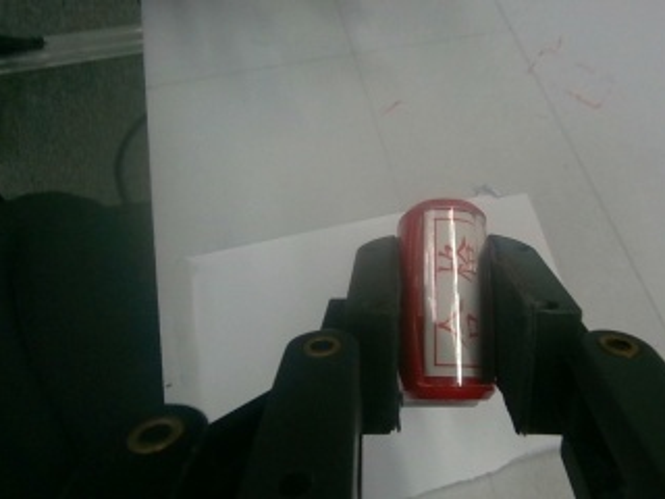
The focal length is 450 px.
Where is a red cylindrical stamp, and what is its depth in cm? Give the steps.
Position in the image: (441, 229)
Edge pixels: (445, 200), (448, 402)
Size in pixels = √((448 - 445)² + (402 - 200)²) = 202 px
Physical size ≈ 4.0 cm
Depth = focal length · physical size / size in pixels = 450 · 4.0 / 202 = 8.9 cm
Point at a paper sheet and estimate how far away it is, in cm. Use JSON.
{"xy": [267, 283], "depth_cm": 18.2}
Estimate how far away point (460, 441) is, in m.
0.162
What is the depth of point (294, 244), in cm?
18.9
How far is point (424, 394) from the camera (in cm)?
8.4
